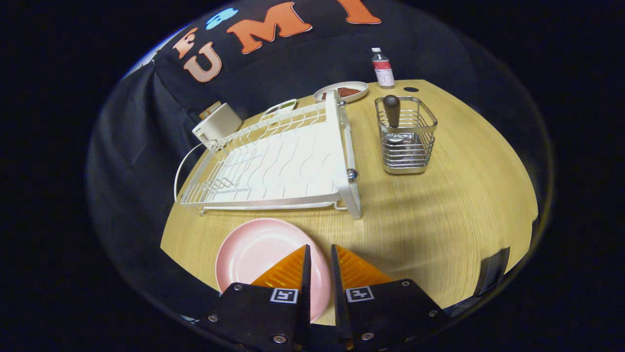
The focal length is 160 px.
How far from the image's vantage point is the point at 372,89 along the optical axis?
1.442 ft

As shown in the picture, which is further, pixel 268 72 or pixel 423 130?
pixel 268 72

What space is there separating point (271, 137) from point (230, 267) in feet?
1.193

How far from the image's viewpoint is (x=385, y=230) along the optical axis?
0.175 meters

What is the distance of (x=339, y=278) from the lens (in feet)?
0.282

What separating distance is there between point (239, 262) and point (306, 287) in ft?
0.609

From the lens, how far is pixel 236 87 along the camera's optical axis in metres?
0.579

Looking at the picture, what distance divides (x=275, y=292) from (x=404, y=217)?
173 millimetres

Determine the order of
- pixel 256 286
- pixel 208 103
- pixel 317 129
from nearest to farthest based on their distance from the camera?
pixel 256 286, pixel 317 129, pixel 208 103

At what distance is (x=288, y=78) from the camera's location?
549 mm

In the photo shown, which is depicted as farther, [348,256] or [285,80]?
[285,80]

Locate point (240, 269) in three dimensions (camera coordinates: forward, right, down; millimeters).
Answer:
(193, -118, 156)

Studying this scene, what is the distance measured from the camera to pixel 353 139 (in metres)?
0.292

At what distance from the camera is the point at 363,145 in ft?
0.896

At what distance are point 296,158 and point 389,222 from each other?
0.214 metres

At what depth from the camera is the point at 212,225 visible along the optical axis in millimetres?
289

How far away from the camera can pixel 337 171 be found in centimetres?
12.4

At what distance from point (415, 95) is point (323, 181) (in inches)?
16.44

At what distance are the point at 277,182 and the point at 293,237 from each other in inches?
5.08

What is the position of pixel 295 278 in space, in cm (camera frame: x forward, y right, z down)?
(8.7, -1.4, 7.3)

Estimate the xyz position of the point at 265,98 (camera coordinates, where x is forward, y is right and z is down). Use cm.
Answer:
(64.6, -24.6, -46.3)

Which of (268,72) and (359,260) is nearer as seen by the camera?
(359,260)

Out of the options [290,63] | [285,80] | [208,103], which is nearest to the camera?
[290,63]
